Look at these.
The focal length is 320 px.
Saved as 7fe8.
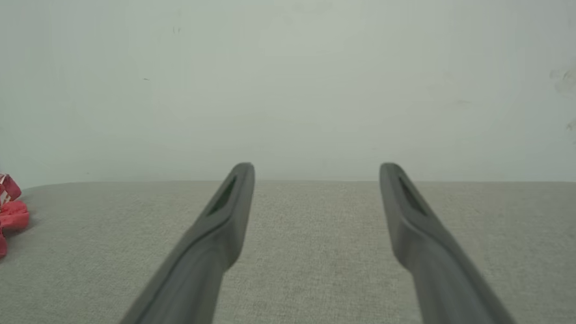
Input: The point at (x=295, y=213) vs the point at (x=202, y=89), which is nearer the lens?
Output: the point at (x=295, y=213)
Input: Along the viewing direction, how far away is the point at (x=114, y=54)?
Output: 71.4 centimetres
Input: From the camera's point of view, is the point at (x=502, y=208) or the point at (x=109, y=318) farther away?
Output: the point at (x=502, y=208)
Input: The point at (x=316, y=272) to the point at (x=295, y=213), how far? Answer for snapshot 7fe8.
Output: 11.5 centimetres
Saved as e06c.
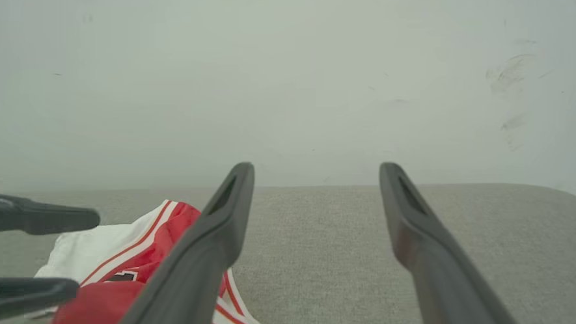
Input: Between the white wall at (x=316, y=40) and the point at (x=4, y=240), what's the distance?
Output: 51.0 centimetres
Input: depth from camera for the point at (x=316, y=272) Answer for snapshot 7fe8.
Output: 30.1 centimetres
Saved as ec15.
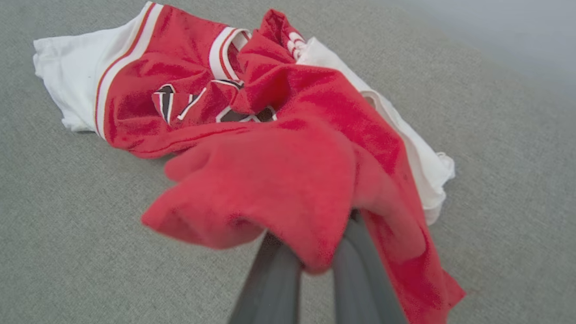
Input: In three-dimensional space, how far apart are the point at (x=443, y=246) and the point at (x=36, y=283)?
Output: 31.0 centimetres
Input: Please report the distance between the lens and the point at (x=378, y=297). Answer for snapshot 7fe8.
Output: 26.4 centimetres
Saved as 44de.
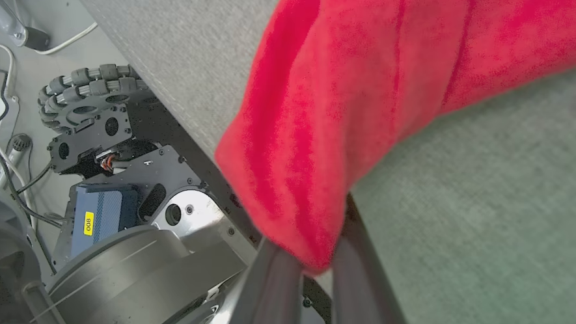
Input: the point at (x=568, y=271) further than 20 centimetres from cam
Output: no
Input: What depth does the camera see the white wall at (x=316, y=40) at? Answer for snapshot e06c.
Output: 53.5 centimetres
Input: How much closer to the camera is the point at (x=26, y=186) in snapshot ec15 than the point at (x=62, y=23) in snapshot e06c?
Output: 30.9 centimetres
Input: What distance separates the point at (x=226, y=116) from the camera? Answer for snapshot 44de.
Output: 13.8 centimetres
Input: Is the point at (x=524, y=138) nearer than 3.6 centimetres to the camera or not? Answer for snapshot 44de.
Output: no
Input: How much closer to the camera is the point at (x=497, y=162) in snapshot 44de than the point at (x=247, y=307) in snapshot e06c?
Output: 17.3 centimetres
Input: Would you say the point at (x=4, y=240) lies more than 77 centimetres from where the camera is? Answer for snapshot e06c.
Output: no
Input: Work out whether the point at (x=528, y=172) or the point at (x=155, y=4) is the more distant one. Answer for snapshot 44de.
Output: the point at (x=155, y=4)
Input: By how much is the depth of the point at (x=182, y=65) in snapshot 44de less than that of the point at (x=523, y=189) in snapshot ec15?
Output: 9.0 centimetres
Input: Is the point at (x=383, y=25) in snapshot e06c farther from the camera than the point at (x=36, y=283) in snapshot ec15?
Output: yes
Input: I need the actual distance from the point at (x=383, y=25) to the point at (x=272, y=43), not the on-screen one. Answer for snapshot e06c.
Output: 19.0 centimetres
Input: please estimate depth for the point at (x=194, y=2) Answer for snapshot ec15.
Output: 34.6 centimetres
